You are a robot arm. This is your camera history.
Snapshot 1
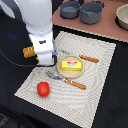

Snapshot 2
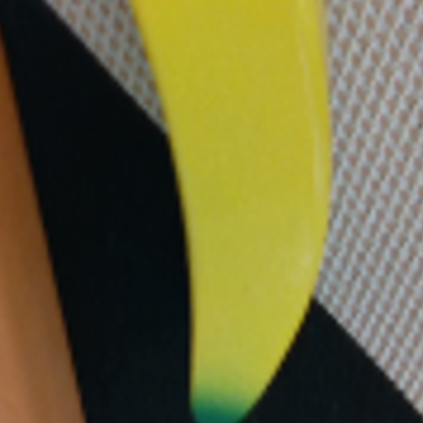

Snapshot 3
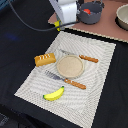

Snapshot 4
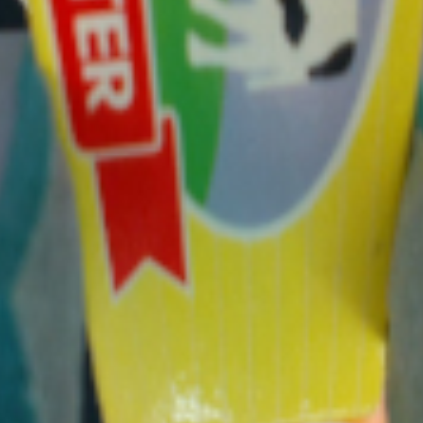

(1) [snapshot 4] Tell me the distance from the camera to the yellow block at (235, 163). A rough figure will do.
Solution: Maybe 8 centimeters.
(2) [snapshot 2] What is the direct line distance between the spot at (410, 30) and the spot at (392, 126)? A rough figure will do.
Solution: It comes to 1 centimeter.
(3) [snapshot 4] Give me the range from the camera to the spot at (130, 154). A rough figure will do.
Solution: Estimated at 8 centimeters.
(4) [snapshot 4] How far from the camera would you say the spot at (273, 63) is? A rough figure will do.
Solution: About 7 centimeters.
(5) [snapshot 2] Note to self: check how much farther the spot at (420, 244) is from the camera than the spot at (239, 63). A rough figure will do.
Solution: 3 centimeters more distance.
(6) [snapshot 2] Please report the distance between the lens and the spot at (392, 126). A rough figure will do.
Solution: Close to 9 centimeters.
